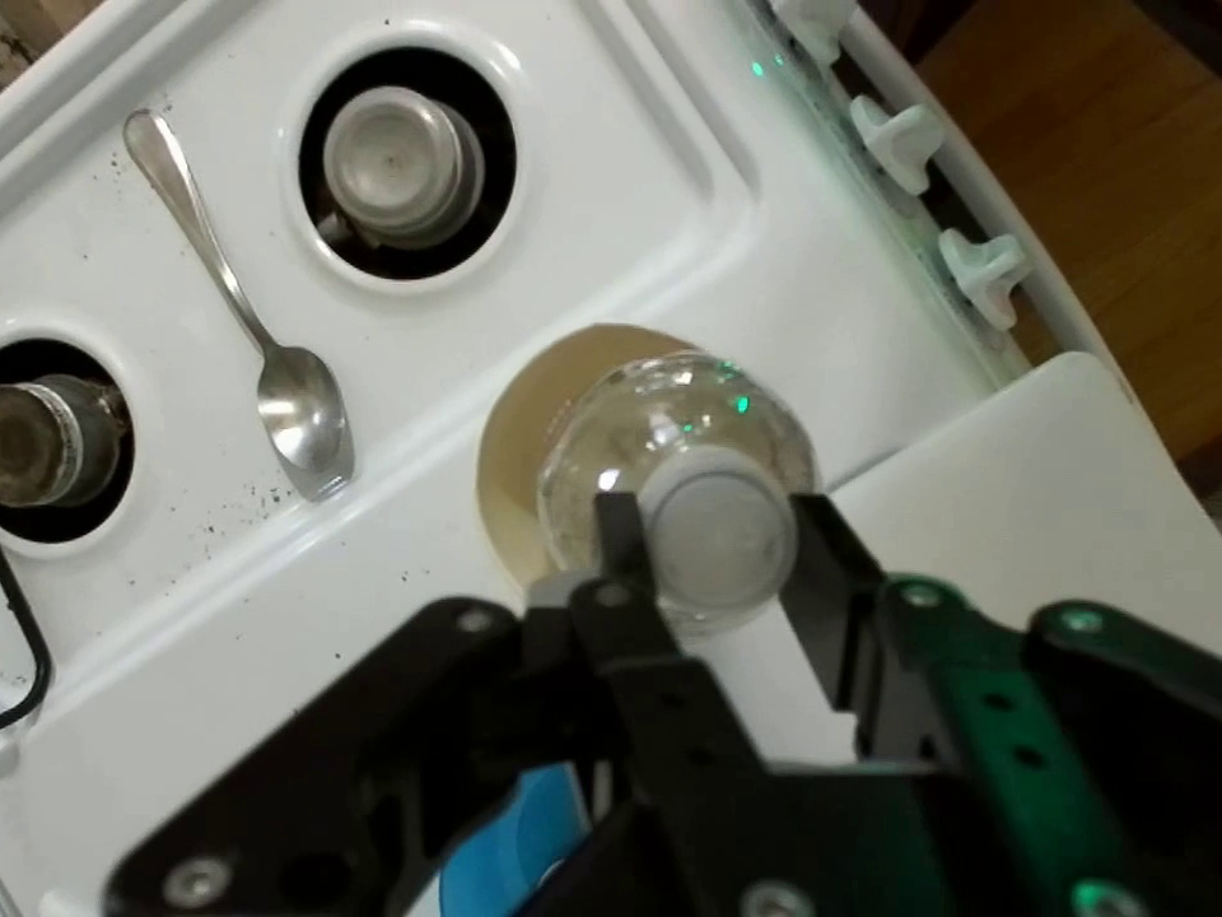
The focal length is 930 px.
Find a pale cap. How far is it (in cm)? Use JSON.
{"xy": [719, 529], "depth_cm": 15.9}
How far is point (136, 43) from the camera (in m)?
0.423
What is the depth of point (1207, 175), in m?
1.139
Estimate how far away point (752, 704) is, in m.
0.366
